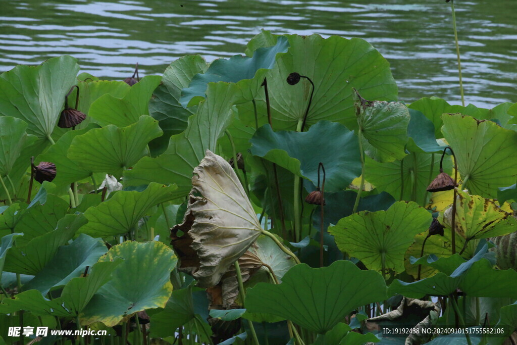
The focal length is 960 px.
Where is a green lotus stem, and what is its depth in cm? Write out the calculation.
Pixel: (362, 171)
Endpoints: (355, 212), (360, 127)
Size in the image = √((360 − 355)² + (212 − 127)²) = 85 px
Physical size ≈ 27.5 cm
Depth = focal length × physical size / size in the image = 960 × 27.5 / 85 = 310.6 cm
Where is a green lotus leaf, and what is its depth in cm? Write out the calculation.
Pixel: (326, 78)
Endpoints: (267, 81), (391, 77)
Size in the image = √((391 − 267)² + (81 − 77)²) = 124 px
Physical size ≈ 43.2 cm
Depth = focal length × physical size / size in the image = 960 × 43.2 / 124 = 334.5 cm
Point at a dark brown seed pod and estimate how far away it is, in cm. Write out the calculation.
Pixel: (442, 183)
Endpoints: (427, 188), (453, 179)
Size in the image = √((453 − 427)² + (188 − 179)²) = 28 px
Physical size ≈ 8.5 cm
Depth = focal length × physical size / size in the image = 960 × 8.5 / 28 = 291.4 cm
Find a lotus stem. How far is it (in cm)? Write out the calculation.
Pixel: (321, 208)
Endpoints: (321, 266), (322, 163)
Size in the image = √((322 − 321)² + (266 − 163)²) = 103 px
Physical size ≈ 32.0 cm
Depth = focal length × physical size / size in the image = 960 × 32.0 / 103 = 298.3 cm
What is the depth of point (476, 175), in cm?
321.9
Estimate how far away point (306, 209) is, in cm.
330.9
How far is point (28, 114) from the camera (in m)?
3.531
